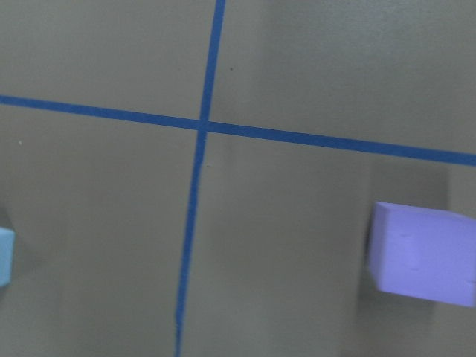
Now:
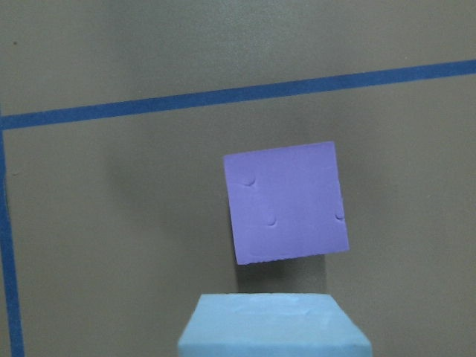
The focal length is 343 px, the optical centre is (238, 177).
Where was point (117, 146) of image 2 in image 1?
[288, 165]
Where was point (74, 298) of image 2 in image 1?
[227, 265]
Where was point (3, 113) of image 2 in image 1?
[210, 119]
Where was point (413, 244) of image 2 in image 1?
out of view
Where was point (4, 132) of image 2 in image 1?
[208, 133]
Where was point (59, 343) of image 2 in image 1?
[209, 293]
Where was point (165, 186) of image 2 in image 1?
[316, 205]
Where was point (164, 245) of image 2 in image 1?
[304, 248]
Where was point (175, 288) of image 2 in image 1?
[304, 282]
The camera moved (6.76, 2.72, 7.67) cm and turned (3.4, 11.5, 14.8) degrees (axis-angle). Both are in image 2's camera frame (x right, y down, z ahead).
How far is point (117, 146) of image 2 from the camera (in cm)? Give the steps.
Same point in image 1: (288, 165)
Lens distortion: small
Without the rotation = (288, 165) rotated by (-3.4, -11.5, -14.8) degrees = (217, 182)
Disparity in x = 217 − 117 = 100 px
Pixels from centre = 217 − 238 = -21 px
Depth = (focal length × move right − pixels from centre × move ahead) / disparity = (343 × 6.76 − (-21) × 7.67) / 100 = (2318.68 − (-161.07)) / 100 = 2479.75 / 100 = 24.8 cm
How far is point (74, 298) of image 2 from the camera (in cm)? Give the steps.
Same point in image 1: (227, 265)
Lens distortion: small
Without the rotation = (227, 265) rotated by (-3.4, -11.5, -14.8) degrees = (183, 298)
Disparity in x = 183 − 74 = 109 px
Pixels from centre = 183 − 238 = -55 px
Depth = (focal length × move right − pixels from centre × move ahead) / disparity = (343 × 6.76 − (-55) × 7.67) / 109 = (2318.68 − (-421.85)) / 109 = 2740.53 / 109 = 25.1 cm
